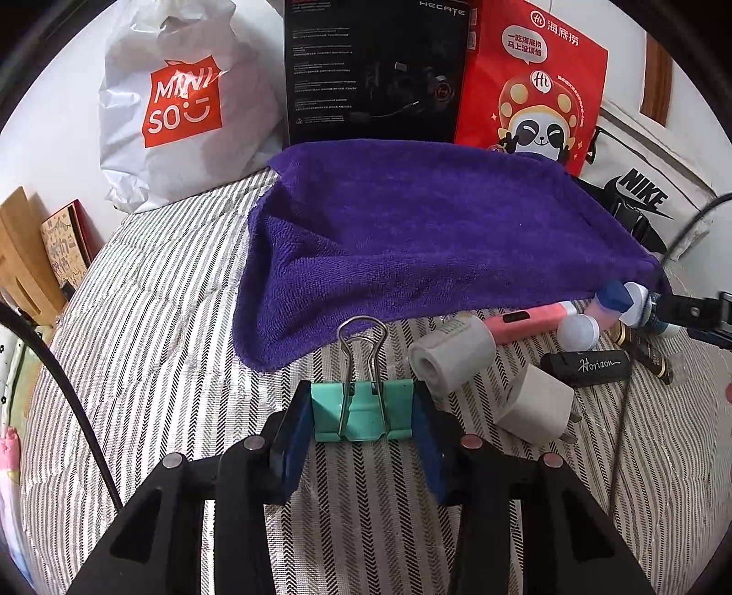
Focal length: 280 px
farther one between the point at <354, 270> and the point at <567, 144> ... The point at <567, 144>
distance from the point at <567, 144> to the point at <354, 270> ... 16.1 inches
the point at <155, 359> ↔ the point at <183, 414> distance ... 1.8 inches
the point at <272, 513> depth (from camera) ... 3.5 inches
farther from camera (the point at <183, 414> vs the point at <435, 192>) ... The point at <435, 192>
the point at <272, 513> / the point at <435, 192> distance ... 10.8 inches
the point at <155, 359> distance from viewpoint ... 5.2 inches
